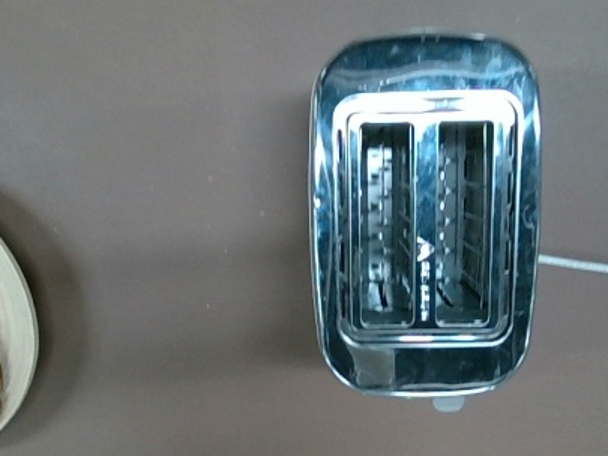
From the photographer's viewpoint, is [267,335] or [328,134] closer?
[328,134]

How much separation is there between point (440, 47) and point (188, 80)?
0.279 m

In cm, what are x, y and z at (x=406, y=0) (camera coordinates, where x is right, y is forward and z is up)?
(9.5, 54.9, 20.9)

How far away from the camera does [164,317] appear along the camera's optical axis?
0.600 metres

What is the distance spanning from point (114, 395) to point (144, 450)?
69 millimetres

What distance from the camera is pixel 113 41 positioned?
22.68 inches

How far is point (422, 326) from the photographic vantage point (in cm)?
39.9

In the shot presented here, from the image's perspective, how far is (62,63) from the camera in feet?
1.911

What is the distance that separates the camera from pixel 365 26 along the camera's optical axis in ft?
1.819

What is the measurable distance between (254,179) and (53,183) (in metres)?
0.202

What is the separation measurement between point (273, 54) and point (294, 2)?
5.1 centimetres

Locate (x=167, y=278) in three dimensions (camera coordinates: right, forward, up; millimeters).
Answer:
(-138, 596, -52)

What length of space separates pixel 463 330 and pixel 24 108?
1.535ft

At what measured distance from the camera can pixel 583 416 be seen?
0.572 m

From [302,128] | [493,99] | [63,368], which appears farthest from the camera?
[63,368]

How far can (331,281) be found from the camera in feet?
1.307

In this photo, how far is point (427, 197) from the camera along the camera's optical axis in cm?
38.5

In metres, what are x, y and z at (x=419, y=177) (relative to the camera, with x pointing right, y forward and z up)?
(0.077, 0.384, 0.033)

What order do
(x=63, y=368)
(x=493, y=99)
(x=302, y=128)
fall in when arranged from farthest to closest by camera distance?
(x=63, y=368) → (x=302, y=128) → (x=493, y=99)

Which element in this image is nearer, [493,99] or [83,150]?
[493,99]

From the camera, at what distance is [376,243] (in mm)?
454

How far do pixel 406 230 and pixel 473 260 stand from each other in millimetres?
68
